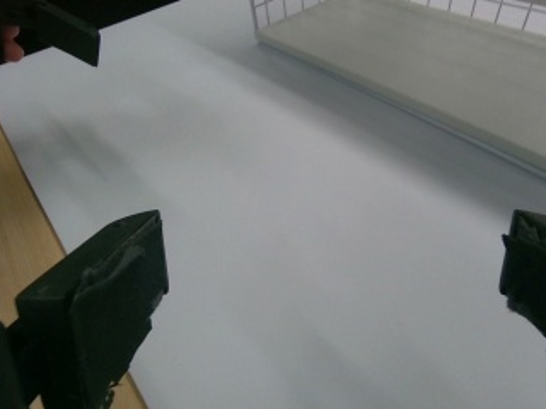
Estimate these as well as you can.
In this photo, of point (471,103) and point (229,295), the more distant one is point (471,103).
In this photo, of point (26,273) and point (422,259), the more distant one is point (26,273).
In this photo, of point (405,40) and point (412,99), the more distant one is point (405,40).
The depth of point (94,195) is 27.3 centimetres.
